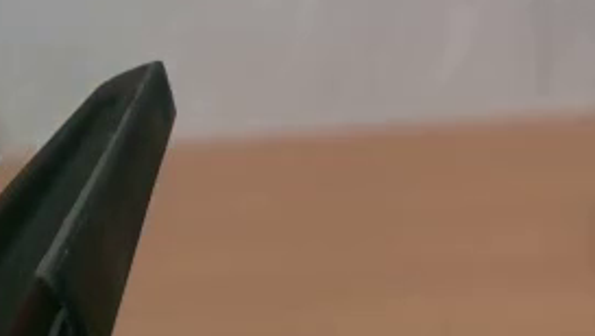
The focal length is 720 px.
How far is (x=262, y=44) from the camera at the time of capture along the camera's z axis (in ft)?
3.12

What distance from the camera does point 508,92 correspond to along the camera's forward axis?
0.95 m

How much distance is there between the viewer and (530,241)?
2.286 ft

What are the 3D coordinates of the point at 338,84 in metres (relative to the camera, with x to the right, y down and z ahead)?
(0.059, -0.117, 0.972)

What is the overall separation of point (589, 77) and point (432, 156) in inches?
10.53

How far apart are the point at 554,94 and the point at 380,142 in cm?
26.2

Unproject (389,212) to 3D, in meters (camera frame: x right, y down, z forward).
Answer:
(0.102, 0.048, 0.775)

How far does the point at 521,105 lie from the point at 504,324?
42.5cm

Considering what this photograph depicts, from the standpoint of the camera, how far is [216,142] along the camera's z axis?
968 millimetres

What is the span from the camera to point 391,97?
0.97 meters

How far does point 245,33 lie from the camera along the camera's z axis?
946 millimetres

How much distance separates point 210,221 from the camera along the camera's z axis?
808 millimetres

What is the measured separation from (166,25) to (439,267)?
1.633ft

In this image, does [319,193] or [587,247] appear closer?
[587,247]

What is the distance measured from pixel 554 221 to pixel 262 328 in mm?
317

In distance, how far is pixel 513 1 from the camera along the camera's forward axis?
34.74 inches

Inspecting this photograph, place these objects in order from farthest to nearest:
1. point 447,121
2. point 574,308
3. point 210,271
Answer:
point 447,121
point 210,271
point 574,308

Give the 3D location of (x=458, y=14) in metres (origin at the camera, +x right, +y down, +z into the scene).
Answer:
(0.212, -0.202, 0.899)

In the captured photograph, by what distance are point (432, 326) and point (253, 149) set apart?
1.297 feet

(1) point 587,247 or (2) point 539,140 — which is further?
(2) point 539,140

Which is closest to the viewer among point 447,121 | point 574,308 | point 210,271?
point 574,308

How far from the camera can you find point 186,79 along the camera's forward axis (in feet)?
3.14

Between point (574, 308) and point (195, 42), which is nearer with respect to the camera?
point (574, 308)
